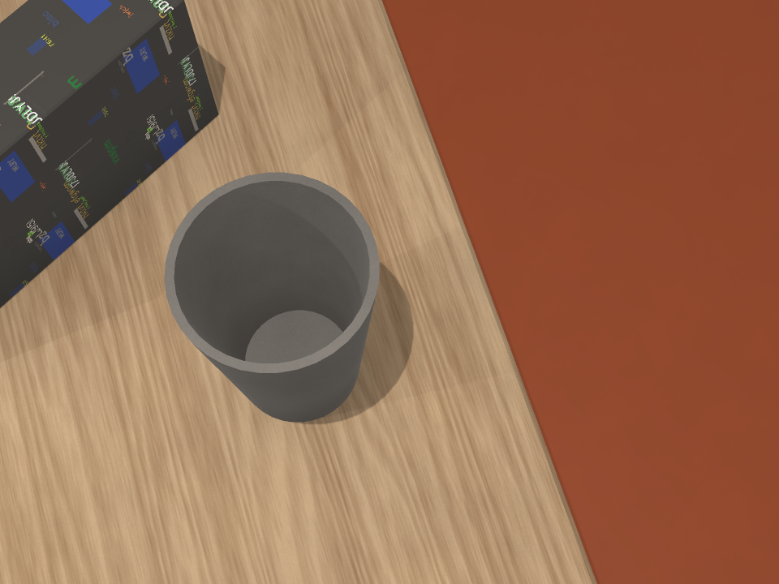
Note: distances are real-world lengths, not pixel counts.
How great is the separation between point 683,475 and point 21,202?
1078mm

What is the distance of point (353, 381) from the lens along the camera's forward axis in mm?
456

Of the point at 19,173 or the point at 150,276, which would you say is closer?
the point at 19,173

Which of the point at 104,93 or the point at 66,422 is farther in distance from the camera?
the point at 66,422

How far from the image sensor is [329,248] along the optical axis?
0.423m

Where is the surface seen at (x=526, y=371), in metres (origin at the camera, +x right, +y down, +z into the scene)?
(0.159, 0.092, 1.432)

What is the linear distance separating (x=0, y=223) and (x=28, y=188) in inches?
0.64

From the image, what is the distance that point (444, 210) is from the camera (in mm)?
497

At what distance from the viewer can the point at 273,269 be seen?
0.446 metres

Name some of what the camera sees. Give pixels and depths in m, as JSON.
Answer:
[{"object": "cup", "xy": [277, 289], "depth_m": 0.460}]

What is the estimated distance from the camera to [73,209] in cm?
47.5

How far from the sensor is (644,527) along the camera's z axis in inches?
53.86

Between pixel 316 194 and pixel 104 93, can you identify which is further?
pixel 104 93

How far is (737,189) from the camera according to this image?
1.507 meters

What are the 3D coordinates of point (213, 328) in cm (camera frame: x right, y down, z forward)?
(-6.1, 1.3, 42.5)

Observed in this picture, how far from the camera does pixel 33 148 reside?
426 mm

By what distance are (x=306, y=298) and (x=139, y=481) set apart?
0.303 ft

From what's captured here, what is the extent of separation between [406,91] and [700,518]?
3.211 feet
